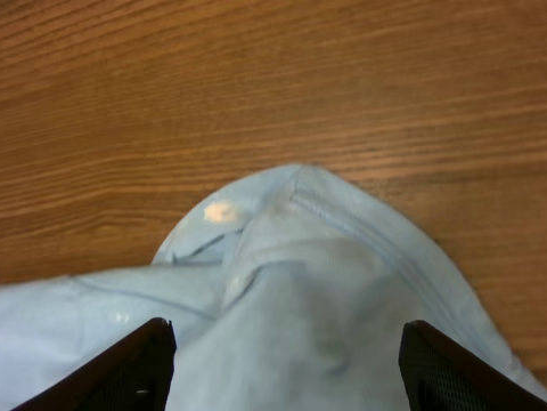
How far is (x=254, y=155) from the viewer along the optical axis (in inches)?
8.42

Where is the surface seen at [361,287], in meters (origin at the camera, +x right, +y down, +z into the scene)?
(0.043, 0.040, 0.180)

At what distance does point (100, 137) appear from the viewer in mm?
241

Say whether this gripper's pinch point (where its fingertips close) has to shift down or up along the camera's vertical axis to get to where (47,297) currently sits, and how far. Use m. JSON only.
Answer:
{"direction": "down", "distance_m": 0.022}

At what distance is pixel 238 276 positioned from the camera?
0.190m

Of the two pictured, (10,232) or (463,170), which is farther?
(10,232)

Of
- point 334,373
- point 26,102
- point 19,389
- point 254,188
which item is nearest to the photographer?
point 334,373

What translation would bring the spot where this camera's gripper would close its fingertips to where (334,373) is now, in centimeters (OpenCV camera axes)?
(2.6, 4.7, 8.2)

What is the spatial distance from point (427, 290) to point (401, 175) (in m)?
0.060

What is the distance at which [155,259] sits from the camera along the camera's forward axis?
0.217 m

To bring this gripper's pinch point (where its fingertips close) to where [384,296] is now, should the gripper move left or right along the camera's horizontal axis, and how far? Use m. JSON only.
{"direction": "right", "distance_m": 0.052}

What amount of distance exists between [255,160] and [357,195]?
0.206 feet

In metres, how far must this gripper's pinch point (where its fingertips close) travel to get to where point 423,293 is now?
0.110

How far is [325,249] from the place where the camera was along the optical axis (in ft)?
0.598

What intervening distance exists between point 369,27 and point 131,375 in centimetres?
20.6

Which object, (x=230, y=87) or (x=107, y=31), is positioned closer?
(x=230, y=87)

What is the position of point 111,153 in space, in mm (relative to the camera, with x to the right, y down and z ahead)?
(-103, -33, 238)

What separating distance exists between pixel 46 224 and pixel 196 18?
0.536 ft

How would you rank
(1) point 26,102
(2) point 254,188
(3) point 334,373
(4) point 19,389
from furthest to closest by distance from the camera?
1. (1) point 26,102
2. (4) point 19,389
3. (2) point 254,188
4. (3) point 334,373

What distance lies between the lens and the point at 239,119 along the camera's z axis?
219 mm

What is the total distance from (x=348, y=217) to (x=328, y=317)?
0.164ft

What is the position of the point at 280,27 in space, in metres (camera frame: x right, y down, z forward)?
(0.005, -0.106, 0.219)

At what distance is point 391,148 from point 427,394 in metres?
0.140

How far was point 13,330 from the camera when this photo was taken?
0.779 ft

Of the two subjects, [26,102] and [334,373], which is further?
[26,102]

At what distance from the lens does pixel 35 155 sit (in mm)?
252

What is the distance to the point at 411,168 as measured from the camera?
0.629 feet
